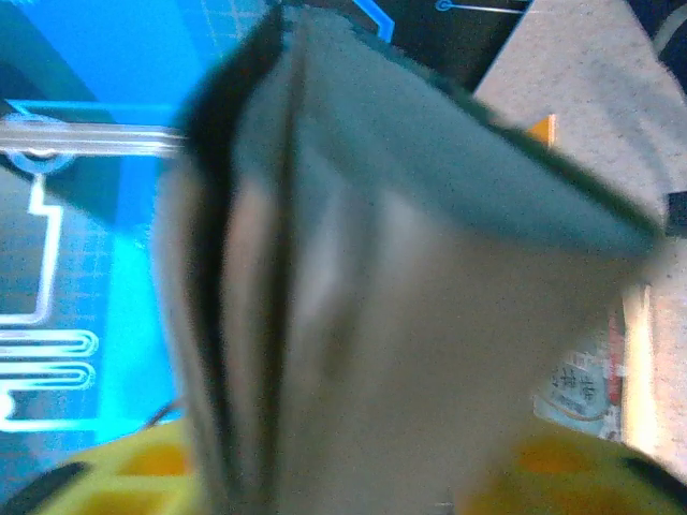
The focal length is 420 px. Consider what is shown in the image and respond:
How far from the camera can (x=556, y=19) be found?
1.326 ft

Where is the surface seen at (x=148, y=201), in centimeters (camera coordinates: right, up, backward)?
(-35.4, 11.0, -75.5)

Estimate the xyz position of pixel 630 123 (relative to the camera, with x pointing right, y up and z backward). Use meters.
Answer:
(0.210, 0.102, -0.306)

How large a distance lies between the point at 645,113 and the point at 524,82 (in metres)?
0.201

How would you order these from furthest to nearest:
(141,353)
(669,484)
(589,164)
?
(141,353)
(589,164)
(669,484)

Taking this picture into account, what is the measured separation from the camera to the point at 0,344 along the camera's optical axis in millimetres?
665

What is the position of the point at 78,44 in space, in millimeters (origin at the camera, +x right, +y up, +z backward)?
(-361, 295, -564)

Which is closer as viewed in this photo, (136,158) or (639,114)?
(639,114)

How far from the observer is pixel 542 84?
1.403ft

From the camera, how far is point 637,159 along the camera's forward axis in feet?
0.979

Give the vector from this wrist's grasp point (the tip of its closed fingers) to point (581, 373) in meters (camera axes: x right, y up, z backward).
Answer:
(0.198, -0.060, -0.259)

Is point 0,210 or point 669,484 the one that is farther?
point 0,210

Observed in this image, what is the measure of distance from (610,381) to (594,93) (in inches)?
9.17

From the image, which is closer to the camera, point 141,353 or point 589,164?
point 589,164

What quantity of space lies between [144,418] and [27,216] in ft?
1.334

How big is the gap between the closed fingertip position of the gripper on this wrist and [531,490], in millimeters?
44

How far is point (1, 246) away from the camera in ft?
2.305

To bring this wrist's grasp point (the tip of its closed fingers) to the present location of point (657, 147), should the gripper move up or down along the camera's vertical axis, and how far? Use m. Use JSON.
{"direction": "up", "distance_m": 0.112}

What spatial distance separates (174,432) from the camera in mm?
74

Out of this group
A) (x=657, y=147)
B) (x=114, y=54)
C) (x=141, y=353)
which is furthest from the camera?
(x=141, y=353)

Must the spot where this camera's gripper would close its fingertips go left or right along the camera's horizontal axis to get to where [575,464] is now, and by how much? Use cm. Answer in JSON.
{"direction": "right", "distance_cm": 3.4}

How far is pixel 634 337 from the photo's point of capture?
299 mm

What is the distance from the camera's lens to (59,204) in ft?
2.405

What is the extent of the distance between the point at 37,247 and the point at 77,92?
26.9cm

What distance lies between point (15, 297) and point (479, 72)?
813mm

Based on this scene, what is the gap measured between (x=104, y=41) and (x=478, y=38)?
49.4cm

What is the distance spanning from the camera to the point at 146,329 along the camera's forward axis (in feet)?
2.315
